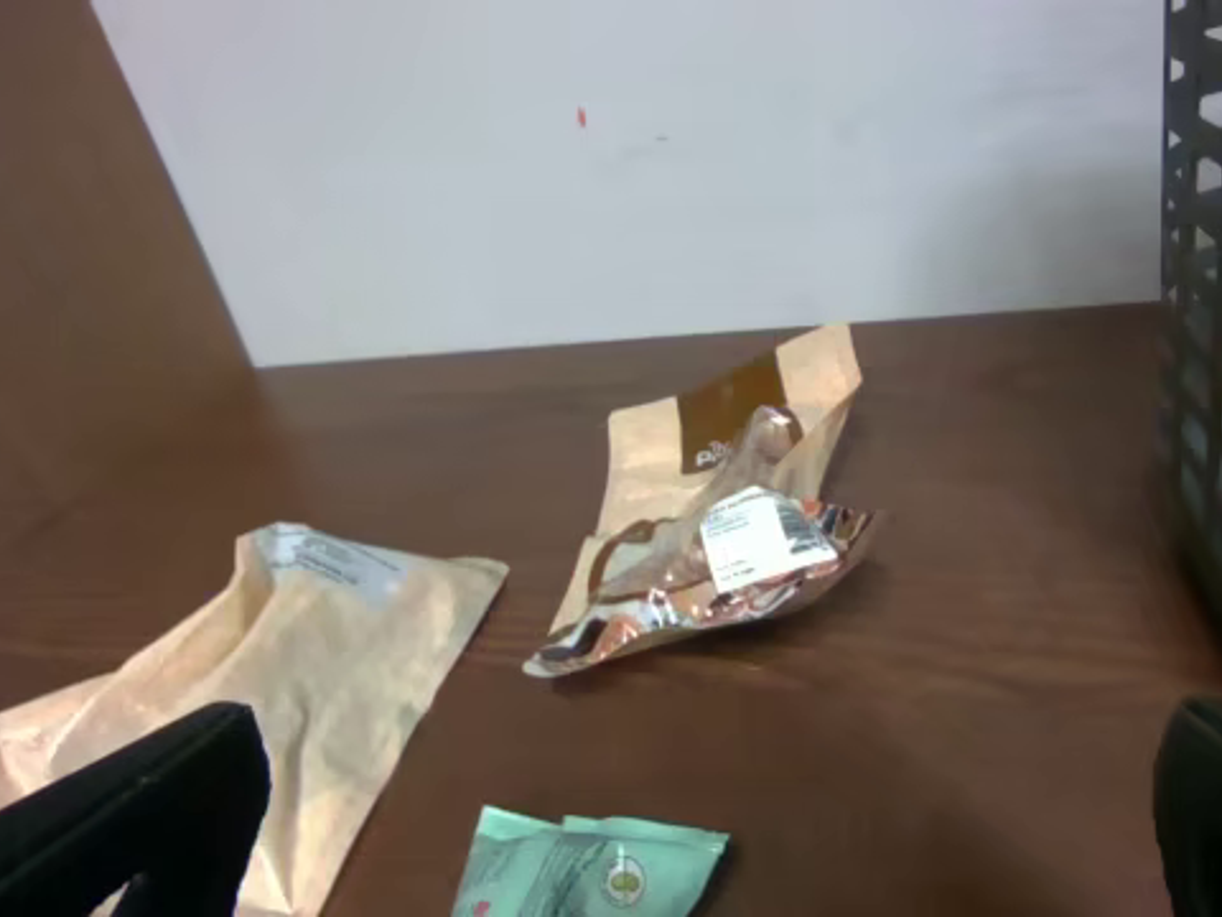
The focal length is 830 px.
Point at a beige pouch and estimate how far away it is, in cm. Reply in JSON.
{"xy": [327, 640], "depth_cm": 34.8}
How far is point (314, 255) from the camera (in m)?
0.67
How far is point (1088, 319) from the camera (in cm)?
55.2
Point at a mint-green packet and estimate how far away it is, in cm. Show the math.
Location: (586, 867)
Opposite edges: (467, 862), (716, 862)
Span in pixels = 716 - 467 = 249 px
Real span ~ 7.6 cm
Distance = focal length * real span / span in pixels = 830 * 7.6 / 249 = 25.3 cm
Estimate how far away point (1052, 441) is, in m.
0.44
